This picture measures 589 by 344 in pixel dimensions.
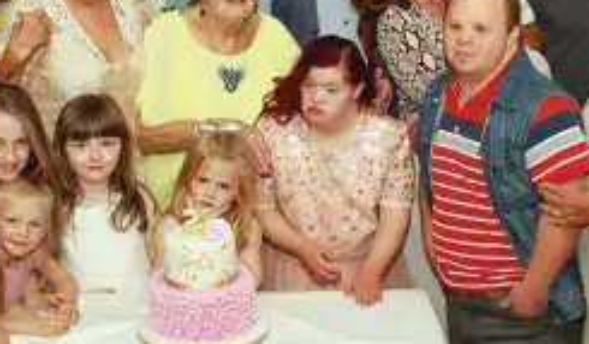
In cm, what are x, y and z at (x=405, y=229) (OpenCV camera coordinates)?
(24, 12, 274)

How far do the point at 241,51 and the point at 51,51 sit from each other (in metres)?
0.45

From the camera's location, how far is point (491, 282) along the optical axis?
2628 millimetres

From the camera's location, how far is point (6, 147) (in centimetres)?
261

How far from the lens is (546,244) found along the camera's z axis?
2527 millimetres

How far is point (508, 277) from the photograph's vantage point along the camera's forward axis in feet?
8.58

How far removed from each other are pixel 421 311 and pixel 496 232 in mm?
224

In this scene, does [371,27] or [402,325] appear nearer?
[402,325]

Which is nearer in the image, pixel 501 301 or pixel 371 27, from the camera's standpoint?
pixel 501 301

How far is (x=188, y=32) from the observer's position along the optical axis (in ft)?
9.76

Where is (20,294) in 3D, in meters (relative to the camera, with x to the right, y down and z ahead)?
(-0.58, 0.26, 2.67)

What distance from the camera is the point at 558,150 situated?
8.09 feet

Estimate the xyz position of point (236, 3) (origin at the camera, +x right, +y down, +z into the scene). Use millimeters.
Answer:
(-131, -381, 2869)

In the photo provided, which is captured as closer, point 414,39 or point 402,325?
point 402,325

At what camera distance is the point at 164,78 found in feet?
9.72

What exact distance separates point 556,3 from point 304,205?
945 millimetres

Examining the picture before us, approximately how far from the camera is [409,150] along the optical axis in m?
2.78

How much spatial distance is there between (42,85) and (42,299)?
0.60m

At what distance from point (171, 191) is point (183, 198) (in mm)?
226

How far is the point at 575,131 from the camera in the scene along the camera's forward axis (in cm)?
248

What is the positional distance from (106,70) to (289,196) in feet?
1.85
